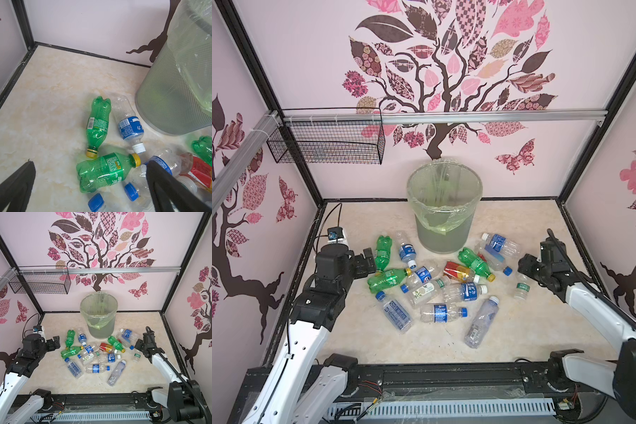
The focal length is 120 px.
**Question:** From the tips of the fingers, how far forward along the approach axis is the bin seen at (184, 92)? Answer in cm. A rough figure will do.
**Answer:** 18 centimetres

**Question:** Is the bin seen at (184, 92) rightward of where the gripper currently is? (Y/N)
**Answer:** Y

